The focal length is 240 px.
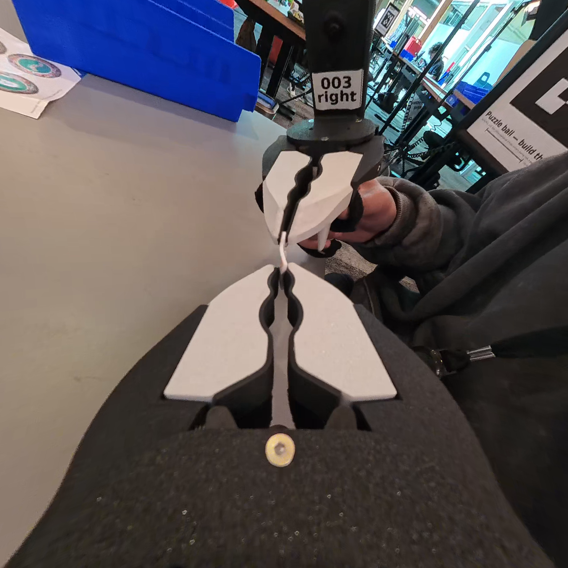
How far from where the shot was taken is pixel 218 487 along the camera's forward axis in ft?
0.14

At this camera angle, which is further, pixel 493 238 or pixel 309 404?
pixel 493 238

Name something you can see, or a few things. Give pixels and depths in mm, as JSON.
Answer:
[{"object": "grey table", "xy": [107, 230], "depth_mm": 213}]

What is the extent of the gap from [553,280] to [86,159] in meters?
0.45

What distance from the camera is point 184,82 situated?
35.5cm

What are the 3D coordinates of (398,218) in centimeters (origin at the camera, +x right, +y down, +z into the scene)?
(12.8, -7.4, 26.7)

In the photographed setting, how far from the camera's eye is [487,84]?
2.40m

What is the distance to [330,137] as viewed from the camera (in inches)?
7.36

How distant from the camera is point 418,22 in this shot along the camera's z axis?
4.14m

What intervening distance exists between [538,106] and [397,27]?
5.40m

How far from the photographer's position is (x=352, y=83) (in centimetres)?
18.5

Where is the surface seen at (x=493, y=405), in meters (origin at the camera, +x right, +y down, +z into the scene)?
(0.172, 0.100, 0.196)

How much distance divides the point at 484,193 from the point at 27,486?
0.52m

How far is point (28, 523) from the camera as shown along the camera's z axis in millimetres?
115

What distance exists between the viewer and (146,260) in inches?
8.42

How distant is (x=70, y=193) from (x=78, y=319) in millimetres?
129

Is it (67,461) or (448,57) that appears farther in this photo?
(448,57)

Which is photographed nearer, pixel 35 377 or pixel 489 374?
pixel 35 377
